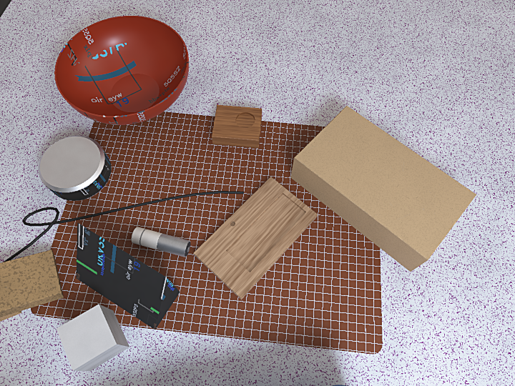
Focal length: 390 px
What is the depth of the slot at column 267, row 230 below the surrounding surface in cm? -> 0.4 centimetres.
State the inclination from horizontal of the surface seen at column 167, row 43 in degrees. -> 58°.
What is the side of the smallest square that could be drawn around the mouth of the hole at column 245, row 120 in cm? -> 2.7 centimetres.
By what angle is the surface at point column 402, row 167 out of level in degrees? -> 0°.
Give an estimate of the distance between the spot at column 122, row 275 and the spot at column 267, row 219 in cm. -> 18.8 centimetres.
